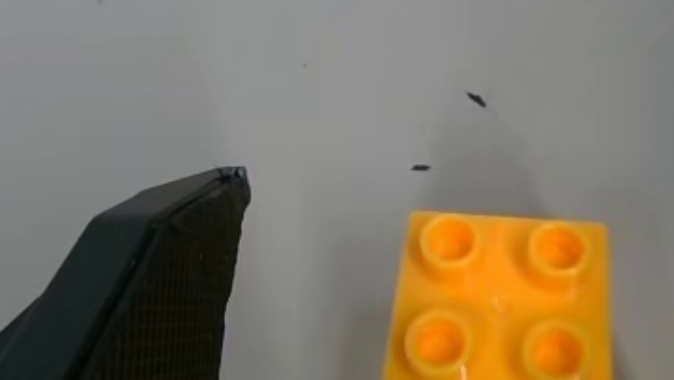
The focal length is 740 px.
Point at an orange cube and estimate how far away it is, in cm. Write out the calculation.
Pixel: (500, 349)
Opposite edges: (390, 333), (611, 364)
Size in pixels = √((611 − 390)² + (364 − 333)²) = 223 px
Real size ≈ 3.4 cm
Distance from the camera = focal length × real size / size in pixels = 740 × 3.4 / 223 = 11.3 cm
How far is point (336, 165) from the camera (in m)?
0.178
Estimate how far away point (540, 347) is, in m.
0.111
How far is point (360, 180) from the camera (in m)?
0.175
